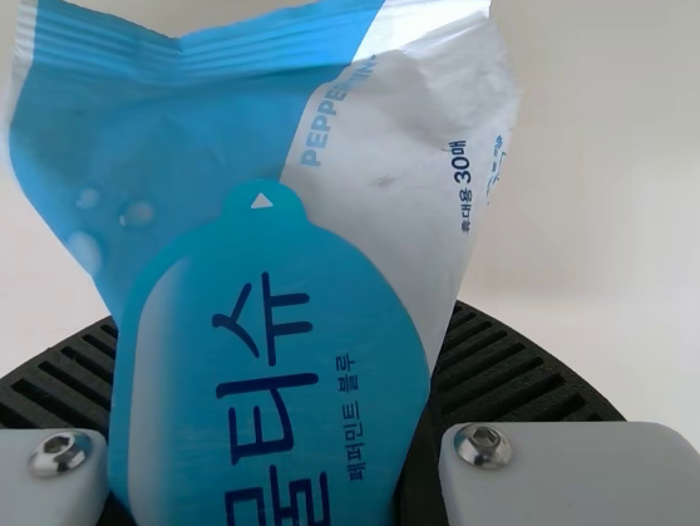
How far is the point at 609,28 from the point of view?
191 millimetres

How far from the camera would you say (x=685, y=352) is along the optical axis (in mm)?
206

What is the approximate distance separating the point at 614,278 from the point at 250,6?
0.593ft

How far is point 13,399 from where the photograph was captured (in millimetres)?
74

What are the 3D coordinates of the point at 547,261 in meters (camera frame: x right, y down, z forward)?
(0.080, 0.000, 0.201)

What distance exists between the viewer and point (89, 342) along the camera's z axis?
8.9 centimetres

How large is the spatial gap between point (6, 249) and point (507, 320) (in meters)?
0.210

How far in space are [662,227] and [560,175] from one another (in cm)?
4.7

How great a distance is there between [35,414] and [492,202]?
17.1 centimetres

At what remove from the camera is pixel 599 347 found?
0.205 m

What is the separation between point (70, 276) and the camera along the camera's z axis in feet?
0.661

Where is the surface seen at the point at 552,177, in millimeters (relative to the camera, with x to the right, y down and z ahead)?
(81, -34, 198)

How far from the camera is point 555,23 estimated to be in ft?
0.627

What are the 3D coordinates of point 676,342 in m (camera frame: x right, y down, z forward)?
(0.135, 0.033, 0.205)

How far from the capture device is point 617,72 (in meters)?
0.193

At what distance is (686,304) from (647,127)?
74 mm

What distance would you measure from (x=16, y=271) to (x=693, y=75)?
0.284 metres

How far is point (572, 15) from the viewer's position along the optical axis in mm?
191
